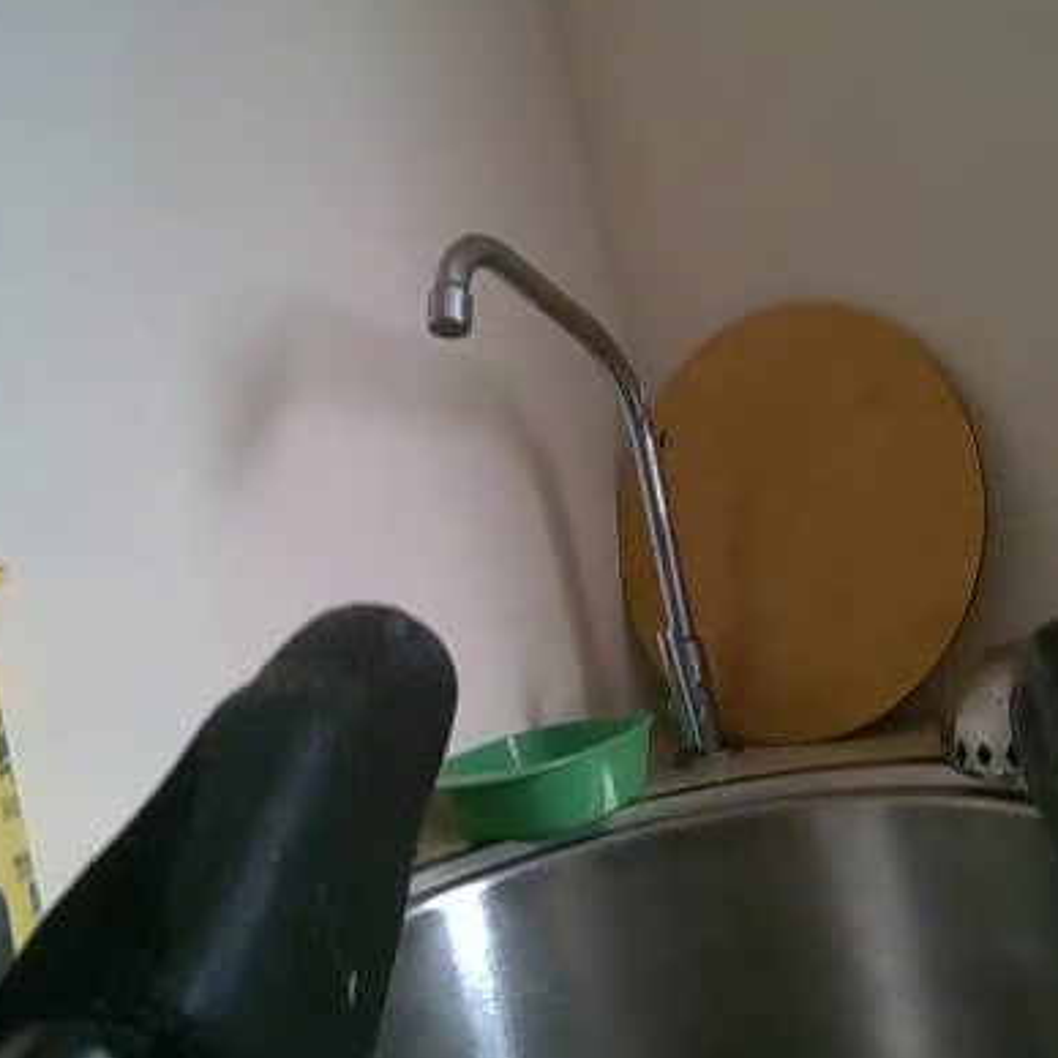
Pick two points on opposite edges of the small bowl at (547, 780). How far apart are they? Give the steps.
True size ≈ 11.3 cm
Edges: (450, 805), (646, 756)
Size in pixels = √((646 − 450)² + (805 − 756)²) = 202 px
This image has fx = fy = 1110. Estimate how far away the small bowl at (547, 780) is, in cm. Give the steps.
Depth = focal length × true size ÷ size in pixels = 1110 × 11.3 ÷ 202 = 62.1 cm
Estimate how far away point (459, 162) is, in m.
0.78
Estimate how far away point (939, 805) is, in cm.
53.2
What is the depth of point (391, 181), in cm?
73.9
